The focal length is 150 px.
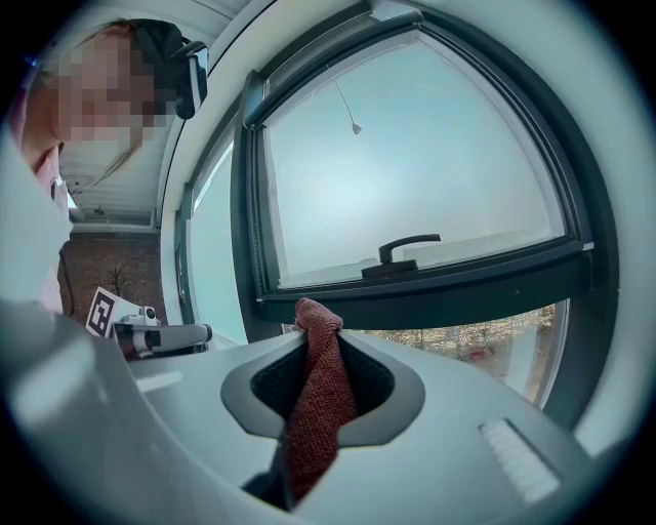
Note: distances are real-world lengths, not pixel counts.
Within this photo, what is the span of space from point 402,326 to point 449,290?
0.365ft

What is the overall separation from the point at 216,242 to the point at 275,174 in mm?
743

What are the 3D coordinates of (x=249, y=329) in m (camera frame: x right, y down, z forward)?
(-0.289, 0.263, 0.498)

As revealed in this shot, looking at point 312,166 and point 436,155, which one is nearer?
point 436,155

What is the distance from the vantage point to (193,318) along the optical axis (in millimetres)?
1508

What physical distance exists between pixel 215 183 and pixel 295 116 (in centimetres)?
93.1

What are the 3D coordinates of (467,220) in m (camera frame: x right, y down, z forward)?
(0.289, -0.075, 0.257)

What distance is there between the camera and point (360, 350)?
73 millimetres

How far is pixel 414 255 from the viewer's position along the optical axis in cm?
32.0

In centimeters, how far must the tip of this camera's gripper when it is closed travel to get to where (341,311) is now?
25.1

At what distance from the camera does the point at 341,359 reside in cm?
8.5

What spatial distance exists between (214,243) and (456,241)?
52.21 inches

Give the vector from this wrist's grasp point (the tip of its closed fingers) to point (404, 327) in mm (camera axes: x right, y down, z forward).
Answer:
(153, 84, 164)

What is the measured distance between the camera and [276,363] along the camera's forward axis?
0.199 feet

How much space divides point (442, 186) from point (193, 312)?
2458mm

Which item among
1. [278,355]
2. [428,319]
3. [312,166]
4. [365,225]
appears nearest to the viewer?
[278,355]

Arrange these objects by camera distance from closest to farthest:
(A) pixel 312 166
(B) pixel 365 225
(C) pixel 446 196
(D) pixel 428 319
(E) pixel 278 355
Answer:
1. (E) pixel 278 355
2. (D) pixel 428 319
3. (C) pixel 446 196
4. (B) pixel 365 225
5. (A) pixel 312 166

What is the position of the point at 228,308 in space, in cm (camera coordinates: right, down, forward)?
(-66.9, 33.7, 89.5)

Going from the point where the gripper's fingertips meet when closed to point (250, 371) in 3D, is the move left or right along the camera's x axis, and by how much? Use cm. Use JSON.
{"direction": "left", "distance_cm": 2.4}

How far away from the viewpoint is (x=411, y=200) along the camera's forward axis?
319 mm

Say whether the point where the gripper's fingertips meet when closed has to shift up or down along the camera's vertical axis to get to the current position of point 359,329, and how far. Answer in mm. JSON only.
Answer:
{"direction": "down", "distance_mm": 108}

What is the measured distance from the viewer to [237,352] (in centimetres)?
6.2

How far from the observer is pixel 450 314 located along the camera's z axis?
0.735 feet

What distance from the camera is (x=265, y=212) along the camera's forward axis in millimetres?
562

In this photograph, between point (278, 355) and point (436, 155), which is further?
point (436, 155)

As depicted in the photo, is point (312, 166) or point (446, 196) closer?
point (446, 196)

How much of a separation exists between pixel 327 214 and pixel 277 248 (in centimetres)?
24.6
